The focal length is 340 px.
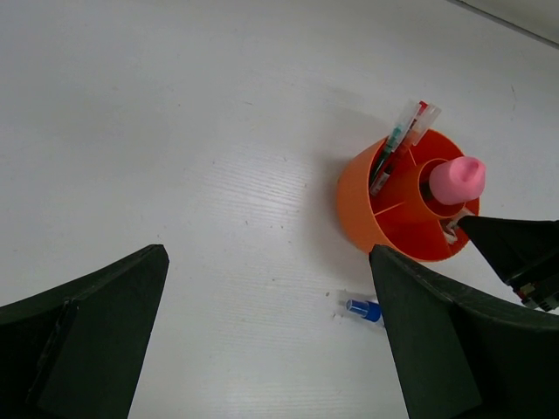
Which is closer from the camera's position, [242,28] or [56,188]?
[56,188]

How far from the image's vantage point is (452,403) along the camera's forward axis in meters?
0.082

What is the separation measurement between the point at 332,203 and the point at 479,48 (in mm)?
388

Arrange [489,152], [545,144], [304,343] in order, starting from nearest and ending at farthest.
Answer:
[304,343] → [489,152] → [545,144]

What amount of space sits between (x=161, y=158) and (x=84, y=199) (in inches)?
3.48

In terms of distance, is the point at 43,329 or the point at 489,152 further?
the point at 489,152

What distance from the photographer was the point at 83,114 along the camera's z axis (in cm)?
35.8

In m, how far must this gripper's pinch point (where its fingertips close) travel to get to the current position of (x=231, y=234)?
0.245

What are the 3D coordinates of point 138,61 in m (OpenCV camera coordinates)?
(-0.163, -0.173, 0.384)

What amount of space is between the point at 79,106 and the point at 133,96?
56mm

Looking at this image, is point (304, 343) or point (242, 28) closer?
point (304, 343)

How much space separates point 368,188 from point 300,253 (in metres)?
0.119

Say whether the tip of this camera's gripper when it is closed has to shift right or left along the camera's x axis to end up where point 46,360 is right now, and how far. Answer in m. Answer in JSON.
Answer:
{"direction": "left", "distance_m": 0.046}

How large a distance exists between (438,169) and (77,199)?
36.0 cm

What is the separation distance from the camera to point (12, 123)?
33.7 centimetres

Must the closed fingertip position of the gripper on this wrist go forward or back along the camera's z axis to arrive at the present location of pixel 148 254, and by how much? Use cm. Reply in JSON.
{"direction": "back", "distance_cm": 1.9}

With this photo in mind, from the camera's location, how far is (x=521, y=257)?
0.294 metres

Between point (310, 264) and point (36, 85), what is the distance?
0.352 m

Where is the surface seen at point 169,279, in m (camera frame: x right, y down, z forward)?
(-0.119, 0.069, 0.362)

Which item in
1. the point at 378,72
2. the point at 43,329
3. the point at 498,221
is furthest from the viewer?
the point at 378,72

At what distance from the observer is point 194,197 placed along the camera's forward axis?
382 mm

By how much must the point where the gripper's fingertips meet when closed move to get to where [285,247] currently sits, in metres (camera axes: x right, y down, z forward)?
(0.010, 0.023, 0.257)

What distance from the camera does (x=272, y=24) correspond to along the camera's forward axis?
1.455ft

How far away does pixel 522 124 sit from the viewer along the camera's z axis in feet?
1.841

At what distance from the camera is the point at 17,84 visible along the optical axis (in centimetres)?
34.4

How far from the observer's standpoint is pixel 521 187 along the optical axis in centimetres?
54.1

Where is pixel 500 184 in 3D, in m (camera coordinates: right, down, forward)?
(0.339, -0.047, 0.527)
